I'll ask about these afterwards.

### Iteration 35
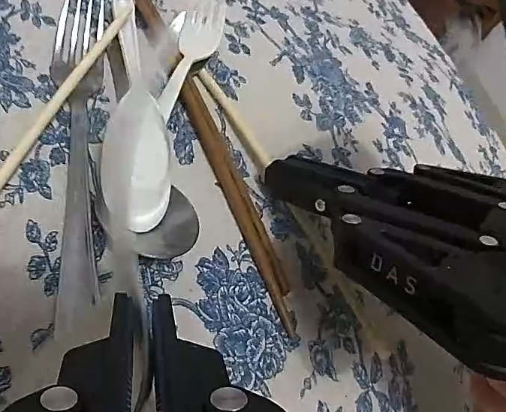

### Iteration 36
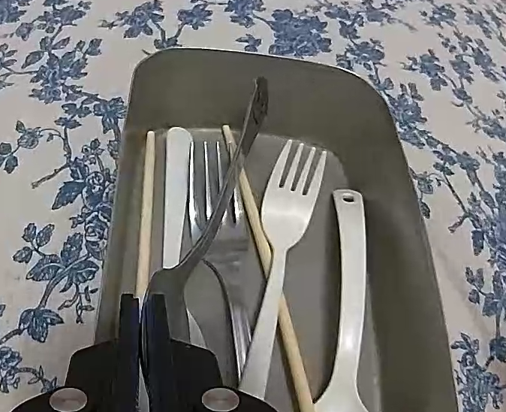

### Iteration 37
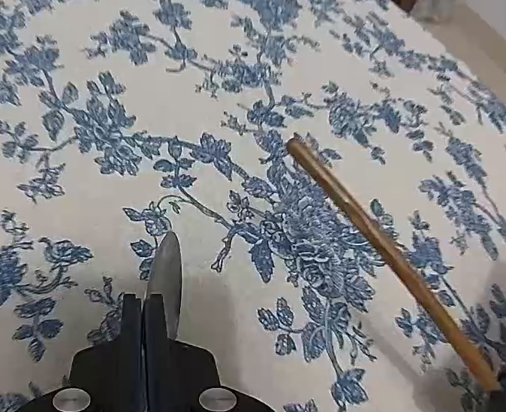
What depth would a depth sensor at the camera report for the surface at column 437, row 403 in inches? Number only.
7.0
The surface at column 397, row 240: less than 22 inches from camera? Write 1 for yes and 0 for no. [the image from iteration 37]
1
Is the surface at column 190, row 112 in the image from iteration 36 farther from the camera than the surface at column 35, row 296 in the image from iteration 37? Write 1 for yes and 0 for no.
1
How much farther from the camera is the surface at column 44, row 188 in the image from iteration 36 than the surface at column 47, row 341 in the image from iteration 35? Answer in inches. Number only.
2.4
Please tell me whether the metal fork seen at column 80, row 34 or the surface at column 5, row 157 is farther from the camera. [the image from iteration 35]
metal fork seen at column 80, row 34
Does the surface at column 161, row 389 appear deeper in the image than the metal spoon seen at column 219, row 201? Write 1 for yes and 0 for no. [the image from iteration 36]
0
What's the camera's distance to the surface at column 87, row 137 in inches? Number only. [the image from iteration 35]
7.7
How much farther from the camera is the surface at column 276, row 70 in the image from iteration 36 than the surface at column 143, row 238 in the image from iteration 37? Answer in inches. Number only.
1.4
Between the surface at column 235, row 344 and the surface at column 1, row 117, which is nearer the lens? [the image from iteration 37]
surface at column 235, row 344
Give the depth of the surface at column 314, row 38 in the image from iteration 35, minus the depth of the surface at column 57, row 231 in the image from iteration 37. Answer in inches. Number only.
6.3
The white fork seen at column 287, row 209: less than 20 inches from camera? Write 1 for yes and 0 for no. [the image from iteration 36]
1
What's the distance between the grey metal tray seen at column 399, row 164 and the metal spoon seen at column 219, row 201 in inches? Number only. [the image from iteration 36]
3.4
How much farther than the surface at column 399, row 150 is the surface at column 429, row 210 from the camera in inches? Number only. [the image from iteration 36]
2.1
